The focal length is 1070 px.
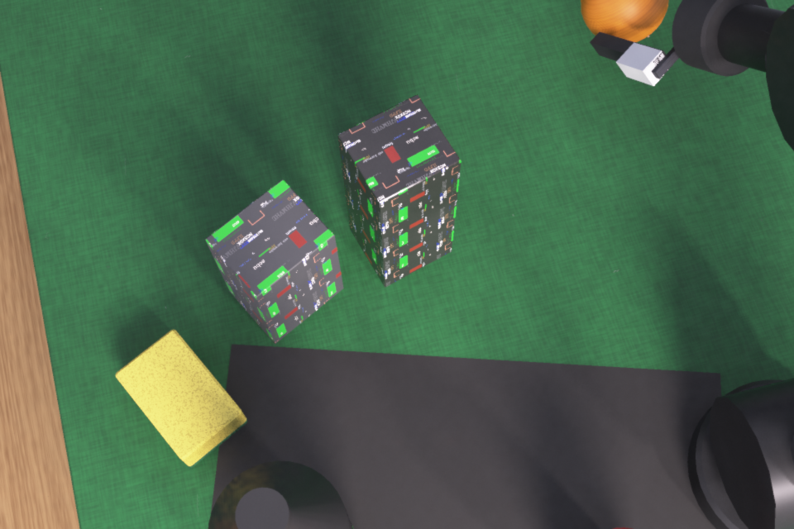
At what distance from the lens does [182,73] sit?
3.453 ft

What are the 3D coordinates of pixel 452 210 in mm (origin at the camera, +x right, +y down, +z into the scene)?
(46, -45, 891)

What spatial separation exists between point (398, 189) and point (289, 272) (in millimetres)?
115

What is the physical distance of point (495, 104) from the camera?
1.037 m

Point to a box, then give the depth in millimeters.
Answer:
[278,260], 845 millimeters

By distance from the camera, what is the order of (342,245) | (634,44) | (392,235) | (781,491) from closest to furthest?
(781,491)
(392,235)
(634,44)
(342,245)

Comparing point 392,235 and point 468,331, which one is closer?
point 392,235

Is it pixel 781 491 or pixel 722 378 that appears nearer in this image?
pixel 781 491

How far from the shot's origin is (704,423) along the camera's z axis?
0.894 meters

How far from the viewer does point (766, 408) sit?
30.74 inches

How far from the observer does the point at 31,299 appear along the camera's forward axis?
1.733 metres

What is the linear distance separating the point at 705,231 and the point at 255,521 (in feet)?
1.848

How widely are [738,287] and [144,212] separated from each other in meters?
0.549

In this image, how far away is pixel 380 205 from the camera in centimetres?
79.9

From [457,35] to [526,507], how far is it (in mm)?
464

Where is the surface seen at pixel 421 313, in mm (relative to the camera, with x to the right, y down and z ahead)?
(22, 44, 964)

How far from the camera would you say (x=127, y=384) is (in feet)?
2.957

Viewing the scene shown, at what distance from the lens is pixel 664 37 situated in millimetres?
1062
